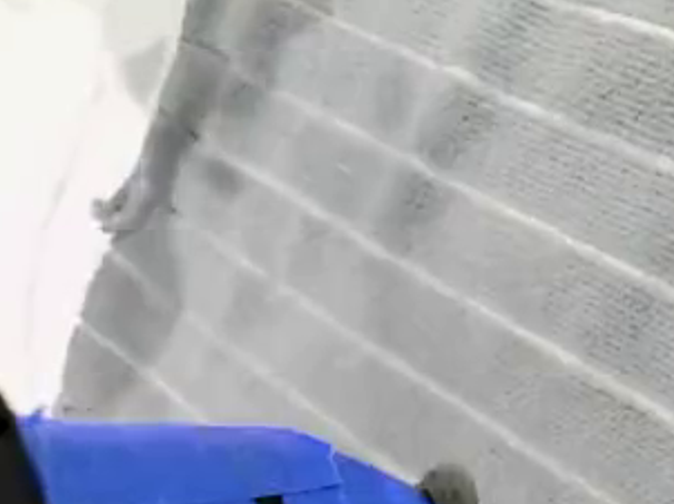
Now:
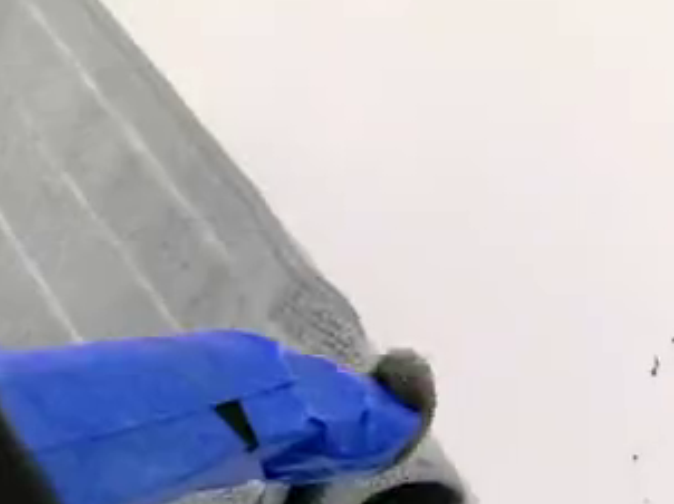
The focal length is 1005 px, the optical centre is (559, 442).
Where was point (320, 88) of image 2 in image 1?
out of view
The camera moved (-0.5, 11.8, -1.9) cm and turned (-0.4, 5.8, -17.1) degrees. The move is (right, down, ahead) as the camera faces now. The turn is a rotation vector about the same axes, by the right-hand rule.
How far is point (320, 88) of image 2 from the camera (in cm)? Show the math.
In image 1: out of view, so can't triangulate
Estimated depth ≈ 26.7 cm
